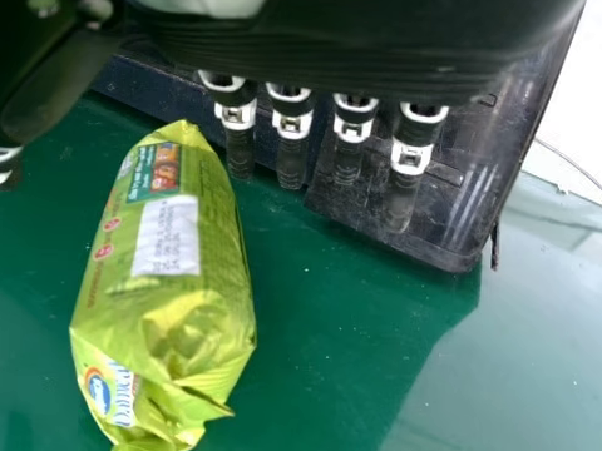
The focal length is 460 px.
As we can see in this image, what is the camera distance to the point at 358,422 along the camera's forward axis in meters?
0.15

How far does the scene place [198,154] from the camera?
0.20 m

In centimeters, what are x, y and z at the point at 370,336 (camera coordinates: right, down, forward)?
(3.0, 4.9, 19.9)

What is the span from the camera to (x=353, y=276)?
0.784 ft

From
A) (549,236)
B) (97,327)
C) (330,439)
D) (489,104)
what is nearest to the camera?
(97,327)

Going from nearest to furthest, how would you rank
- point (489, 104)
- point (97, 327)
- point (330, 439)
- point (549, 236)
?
point (97, 327), point (330, 439), point (489, 104), point (549, 236)

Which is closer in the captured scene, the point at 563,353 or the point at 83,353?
the point at 83,353

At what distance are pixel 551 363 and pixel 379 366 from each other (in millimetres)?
101

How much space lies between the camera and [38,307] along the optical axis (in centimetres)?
15.4

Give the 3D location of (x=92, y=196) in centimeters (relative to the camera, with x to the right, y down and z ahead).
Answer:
(-11.3, -1.4, 23.3)

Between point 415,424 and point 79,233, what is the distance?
16.6 centimetres

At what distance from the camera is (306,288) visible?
219mm

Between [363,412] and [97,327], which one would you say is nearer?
[97,327]

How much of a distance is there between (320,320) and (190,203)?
0.08 meters

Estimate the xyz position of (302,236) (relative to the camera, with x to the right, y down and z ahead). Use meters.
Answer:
(0.001, 0.006, 0.262)

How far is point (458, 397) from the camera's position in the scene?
0.18m

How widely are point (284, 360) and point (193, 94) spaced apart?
0.692ft

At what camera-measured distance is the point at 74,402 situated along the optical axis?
12.6 centimetres

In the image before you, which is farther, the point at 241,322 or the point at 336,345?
the point at 336,345

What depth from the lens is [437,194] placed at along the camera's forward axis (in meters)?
0.23

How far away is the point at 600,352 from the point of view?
0.23 metres

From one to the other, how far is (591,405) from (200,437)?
0.592 feet
